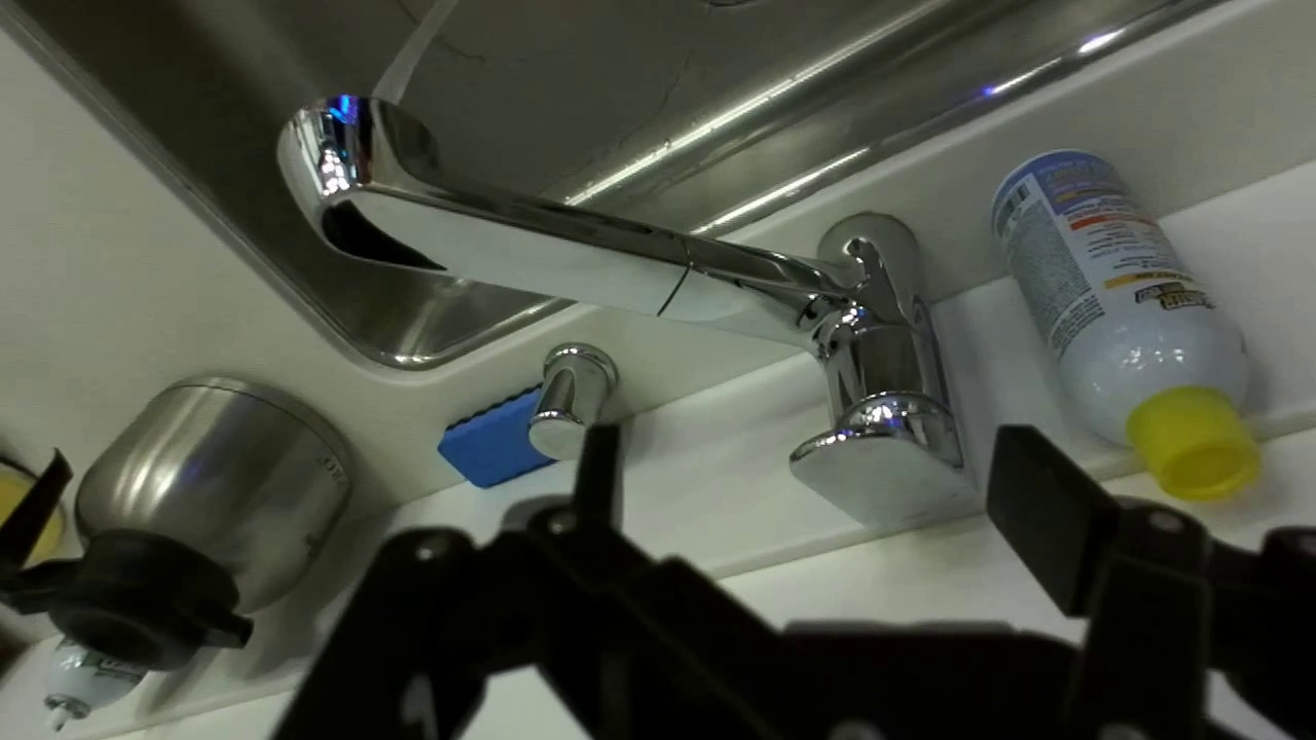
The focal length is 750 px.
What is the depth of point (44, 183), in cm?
48.8
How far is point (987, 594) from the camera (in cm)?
31.8
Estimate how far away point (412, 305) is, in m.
0.59
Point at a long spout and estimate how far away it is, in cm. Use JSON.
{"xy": [575, 241], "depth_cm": 29.2}
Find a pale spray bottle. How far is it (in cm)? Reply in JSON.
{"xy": [1122, 279], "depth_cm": 30.6}
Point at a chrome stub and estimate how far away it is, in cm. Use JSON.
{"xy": [573, 401], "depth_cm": 48.2}
